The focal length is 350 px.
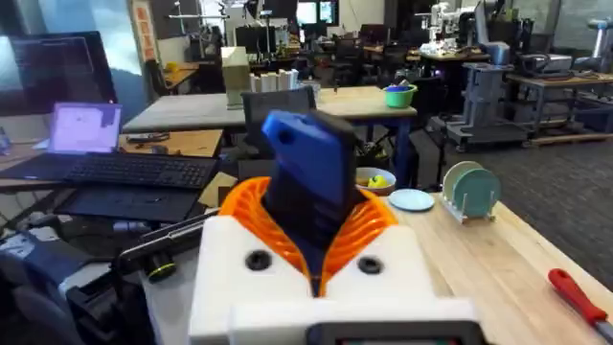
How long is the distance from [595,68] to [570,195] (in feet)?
6.931

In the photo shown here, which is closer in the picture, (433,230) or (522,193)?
(433,230)

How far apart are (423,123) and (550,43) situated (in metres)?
2.844

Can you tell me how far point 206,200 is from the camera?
1.149 metres

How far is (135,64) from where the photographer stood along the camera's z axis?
2.764 metres

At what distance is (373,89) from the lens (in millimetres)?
3024

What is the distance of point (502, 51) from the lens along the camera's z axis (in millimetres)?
3712

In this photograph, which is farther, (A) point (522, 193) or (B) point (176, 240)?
(A) point (522, 193)

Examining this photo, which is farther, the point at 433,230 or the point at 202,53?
the point at 202,53

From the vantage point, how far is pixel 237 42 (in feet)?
15.321

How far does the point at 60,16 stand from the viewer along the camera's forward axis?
103.50 inches

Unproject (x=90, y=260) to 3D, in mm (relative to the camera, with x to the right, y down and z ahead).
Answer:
(-254, 107, 402)

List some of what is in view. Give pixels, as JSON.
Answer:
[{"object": "blue screwdriver", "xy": [306, 177]}]

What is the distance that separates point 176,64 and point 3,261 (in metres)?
4.736

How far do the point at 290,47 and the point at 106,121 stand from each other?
3695 mm

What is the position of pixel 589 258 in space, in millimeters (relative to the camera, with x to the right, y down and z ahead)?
(1630, 532, 2043)

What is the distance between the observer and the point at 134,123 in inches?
86.33

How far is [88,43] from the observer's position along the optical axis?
5.238 feet
